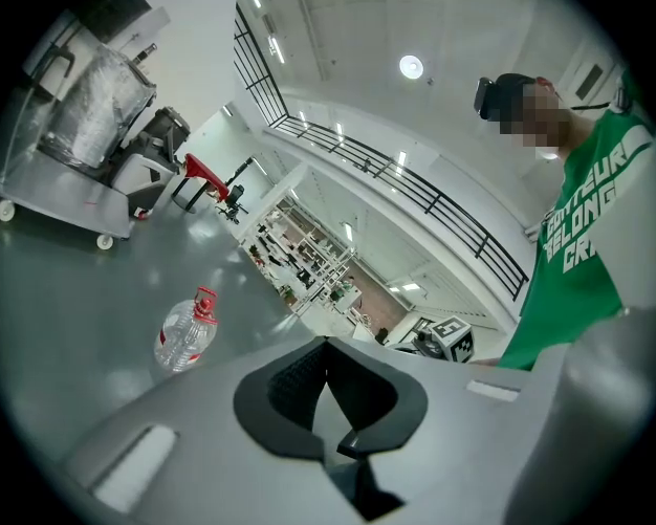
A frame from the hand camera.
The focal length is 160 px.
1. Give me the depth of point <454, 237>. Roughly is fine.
8 feet
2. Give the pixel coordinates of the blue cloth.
no blue cloth visible
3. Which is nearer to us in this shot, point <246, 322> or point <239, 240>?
point <246, 322>
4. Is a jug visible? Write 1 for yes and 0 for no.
1
